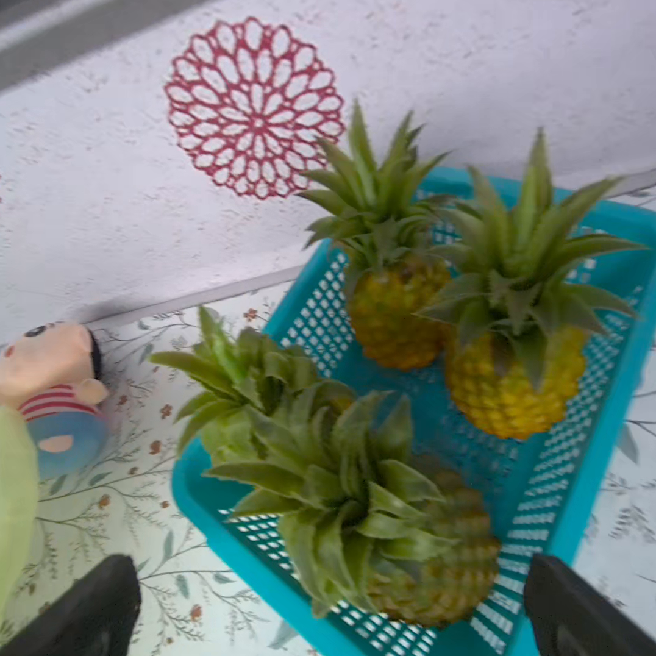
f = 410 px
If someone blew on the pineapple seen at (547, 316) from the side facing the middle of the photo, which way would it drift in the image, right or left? right
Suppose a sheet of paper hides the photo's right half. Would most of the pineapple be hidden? yes
